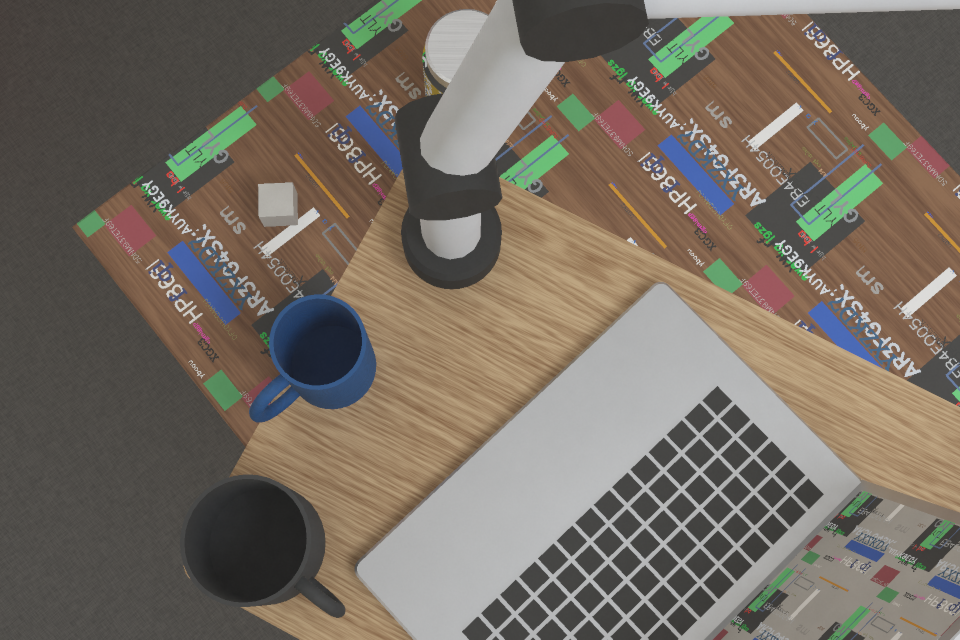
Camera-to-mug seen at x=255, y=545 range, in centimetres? 92.8 cm
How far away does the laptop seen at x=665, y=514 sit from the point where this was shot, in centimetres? 92.6 cm
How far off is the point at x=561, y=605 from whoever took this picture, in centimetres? 91.3 cm
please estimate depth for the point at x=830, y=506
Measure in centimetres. 93.0 cm
